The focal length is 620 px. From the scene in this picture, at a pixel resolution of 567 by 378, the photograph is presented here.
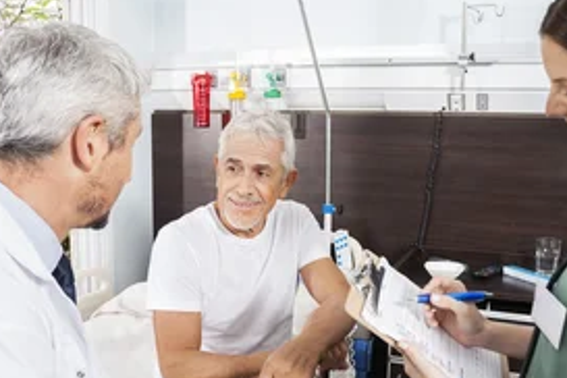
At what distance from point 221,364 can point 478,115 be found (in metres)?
1.47

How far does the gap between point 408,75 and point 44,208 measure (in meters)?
1.86

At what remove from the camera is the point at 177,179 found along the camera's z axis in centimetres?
293

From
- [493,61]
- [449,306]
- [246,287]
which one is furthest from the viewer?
[493,61]

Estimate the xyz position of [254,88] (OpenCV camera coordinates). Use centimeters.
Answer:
(-12, -42, 268)

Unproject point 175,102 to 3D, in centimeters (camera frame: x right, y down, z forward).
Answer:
(-50, -40, 296)

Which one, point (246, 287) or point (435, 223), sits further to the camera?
point (435, 223)

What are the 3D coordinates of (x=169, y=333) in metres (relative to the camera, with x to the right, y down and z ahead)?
(-0.27, 0.35, 1.50)

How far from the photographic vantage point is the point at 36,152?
88 centimetres

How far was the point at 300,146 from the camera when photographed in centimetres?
270

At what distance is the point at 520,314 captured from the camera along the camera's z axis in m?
1.96

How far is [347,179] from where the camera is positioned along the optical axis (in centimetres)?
260

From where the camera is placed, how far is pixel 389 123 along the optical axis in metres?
2.54

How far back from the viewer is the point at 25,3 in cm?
272

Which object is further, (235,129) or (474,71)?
(474,71)

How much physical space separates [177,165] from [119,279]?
23.6 inches

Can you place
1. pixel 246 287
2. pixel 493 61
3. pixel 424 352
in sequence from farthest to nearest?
1. pixel 493 61
2. pixel 246 287
3. pixel 424 352

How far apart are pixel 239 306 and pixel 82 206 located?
2.56 feet

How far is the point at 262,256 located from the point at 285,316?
0.61 feet

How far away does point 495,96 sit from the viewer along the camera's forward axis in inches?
93.2

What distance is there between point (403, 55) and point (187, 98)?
1009mm

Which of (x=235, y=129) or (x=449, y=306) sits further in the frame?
(x=235, y=129)

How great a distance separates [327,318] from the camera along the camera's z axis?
1.59m
